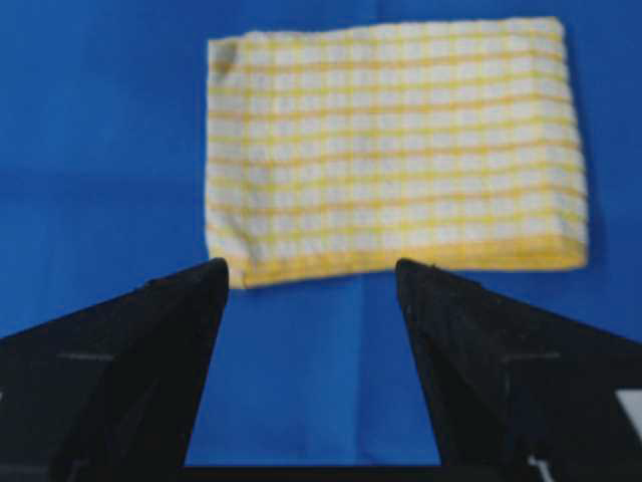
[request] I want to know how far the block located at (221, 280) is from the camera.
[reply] This photo doesn't show any block.
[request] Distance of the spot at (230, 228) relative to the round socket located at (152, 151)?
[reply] I don't see the round socket anywhere in the frame.
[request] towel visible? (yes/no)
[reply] yes
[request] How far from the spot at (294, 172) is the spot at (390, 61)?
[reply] Roughly 0.077 m.
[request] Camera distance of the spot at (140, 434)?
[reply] About 0.117 m from the camera.
